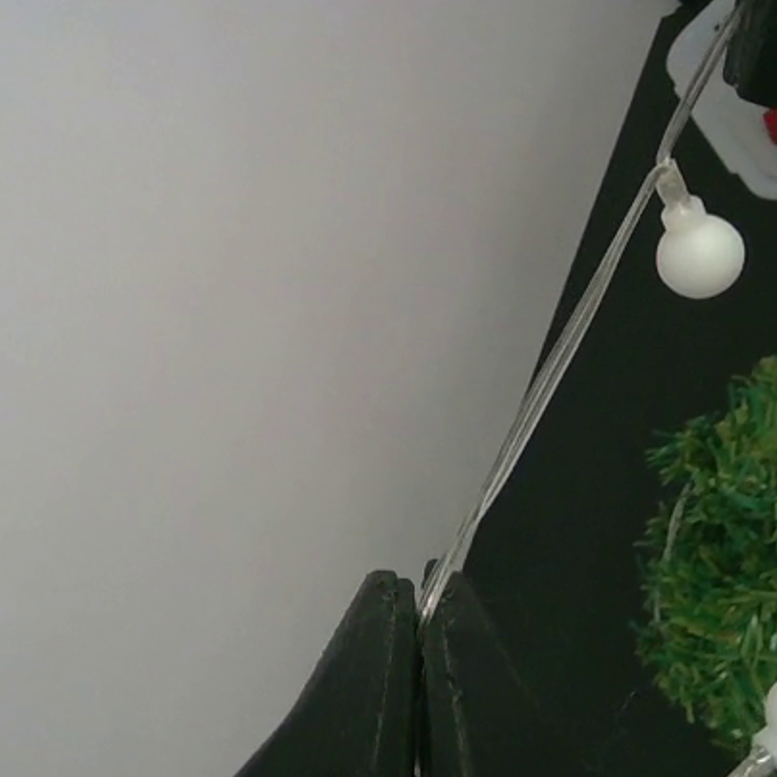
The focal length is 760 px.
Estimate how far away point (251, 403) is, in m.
0.651
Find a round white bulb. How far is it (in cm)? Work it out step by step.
Pixel: (700, 249)
Edge pixels: (667, 284), (720, 219)
Apparent size = sqrt((720 - 667)^2 + (284 - 219)^2) = 84 px
Physical size ≈ 1.5 cm
Depth = focal length * physical size / apparent size = 760 * 1.5 / 84 = 13.6 cm
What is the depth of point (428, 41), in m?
0.744
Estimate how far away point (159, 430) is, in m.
0.609
